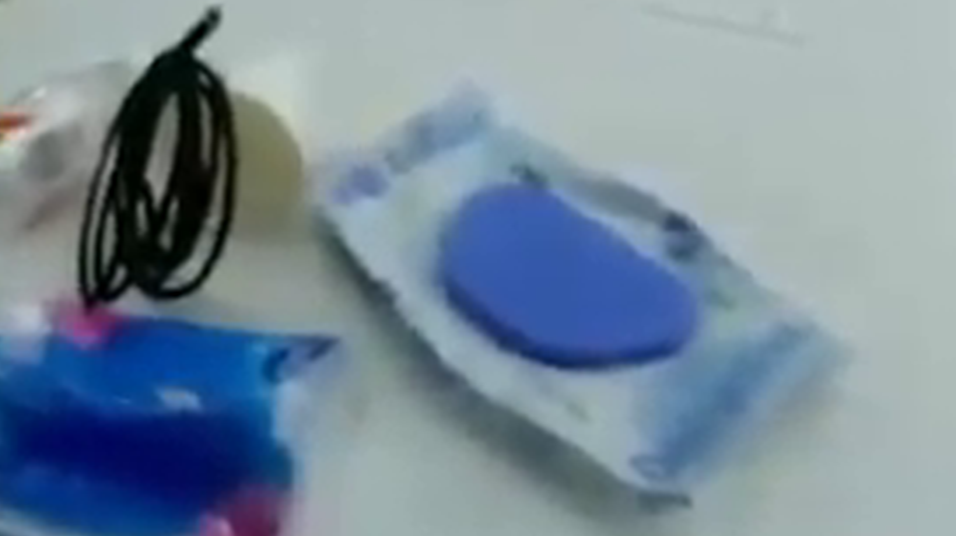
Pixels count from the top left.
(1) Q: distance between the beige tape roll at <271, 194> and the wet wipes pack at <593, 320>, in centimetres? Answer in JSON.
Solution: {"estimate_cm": 14.6}
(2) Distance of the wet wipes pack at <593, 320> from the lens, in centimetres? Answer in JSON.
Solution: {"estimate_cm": 25.2}
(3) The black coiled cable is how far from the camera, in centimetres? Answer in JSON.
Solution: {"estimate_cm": 28.1}
